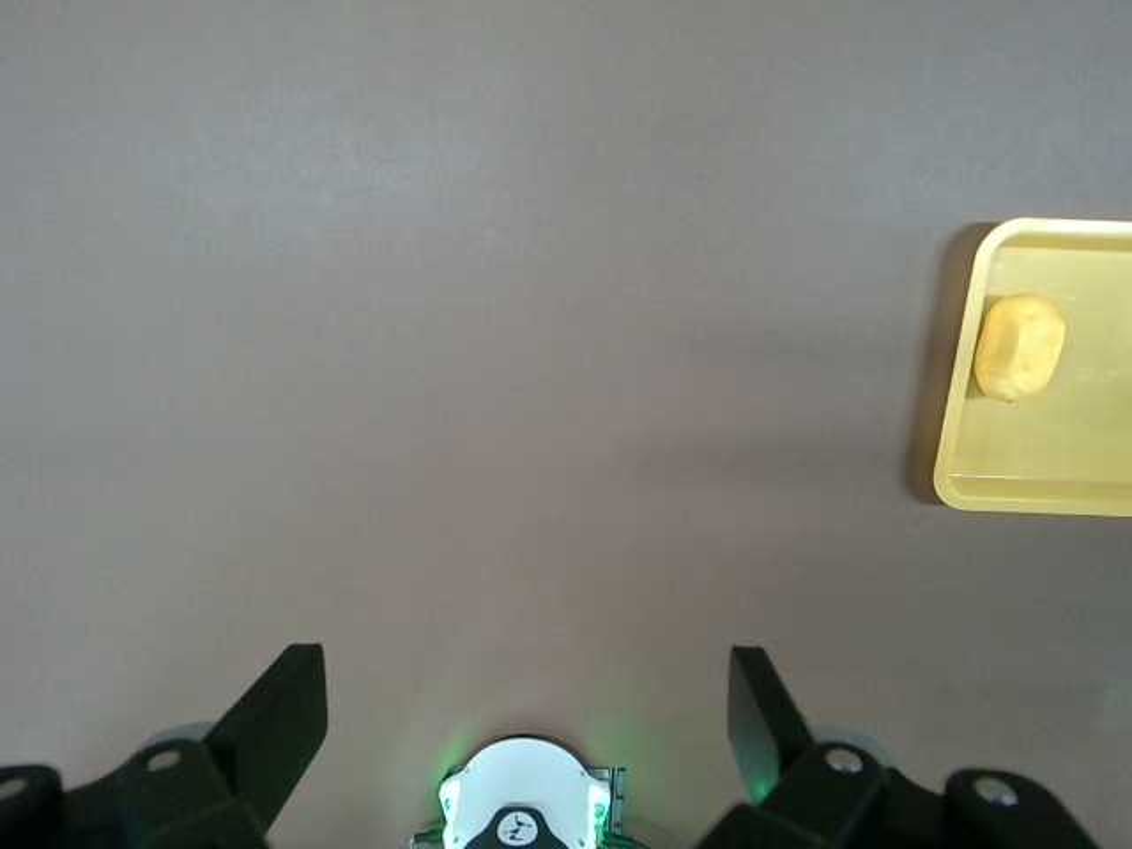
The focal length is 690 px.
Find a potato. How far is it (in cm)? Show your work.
Position in the image: (1019, 349)
Endpoints: (1006, 400), (1032, 295)
Span in pixels = sqrt((1032 - 1006)**2 + (400 - 295)**2) = 108 px
Real span ~ 9.2 cm
Distance from the camera = focal length * real span / span in pixels = 690 * 9.2 / 108 = 58.8 cm
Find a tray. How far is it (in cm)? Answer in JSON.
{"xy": [1062, 471], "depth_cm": 64.2}
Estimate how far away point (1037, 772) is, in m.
0.730
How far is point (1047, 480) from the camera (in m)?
0.645
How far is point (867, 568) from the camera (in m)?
0.676
